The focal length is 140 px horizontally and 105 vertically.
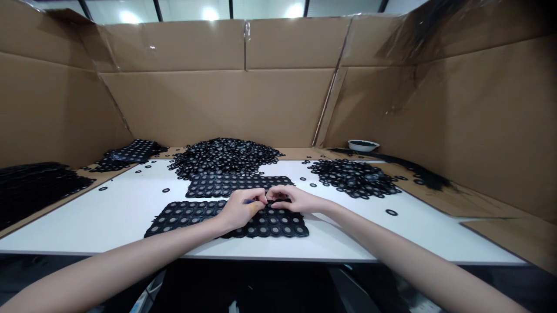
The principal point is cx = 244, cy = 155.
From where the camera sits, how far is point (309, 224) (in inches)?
10.53

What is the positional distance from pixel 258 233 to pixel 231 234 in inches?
1.90

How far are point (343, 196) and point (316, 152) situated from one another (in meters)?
0.345

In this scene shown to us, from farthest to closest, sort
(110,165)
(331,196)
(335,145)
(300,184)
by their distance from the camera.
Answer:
(335,145) > (110,165) > (300,184) > (331,196)

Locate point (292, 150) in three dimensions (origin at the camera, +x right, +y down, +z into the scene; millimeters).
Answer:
(242, -36, 693)

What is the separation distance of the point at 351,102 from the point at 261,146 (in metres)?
0.463

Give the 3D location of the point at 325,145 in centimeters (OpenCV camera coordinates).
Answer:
(41.4, -7.1, 70.2)

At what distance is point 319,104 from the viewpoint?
60.7cm

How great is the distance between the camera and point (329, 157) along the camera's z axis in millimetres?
591

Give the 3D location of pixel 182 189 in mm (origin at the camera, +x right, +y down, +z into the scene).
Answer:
(-178, 129, 385)

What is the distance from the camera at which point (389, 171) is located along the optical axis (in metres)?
0.456

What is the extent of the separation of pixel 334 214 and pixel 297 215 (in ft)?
0.248

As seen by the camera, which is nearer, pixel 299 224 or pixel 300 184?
pixel 299 224

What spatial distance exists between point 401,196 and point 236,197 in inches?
16.97

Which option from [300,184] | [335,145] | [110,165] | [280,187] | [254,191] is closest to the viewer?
[254,191]

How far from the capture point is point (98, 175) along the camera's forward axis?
46.0 centimetres

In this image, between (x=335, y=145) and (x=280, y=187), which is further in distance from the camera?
(x=335, y=145)

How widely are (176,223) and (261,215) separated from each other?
0.560ft

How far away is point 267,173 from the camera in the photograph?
0.464 m

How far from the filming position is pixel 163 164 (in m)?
0.543

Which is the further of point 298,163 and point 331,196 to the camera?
point 298,163

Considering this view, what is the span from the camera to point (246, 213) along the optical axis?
0.231 meters

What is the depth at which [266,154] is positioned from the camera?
584mm
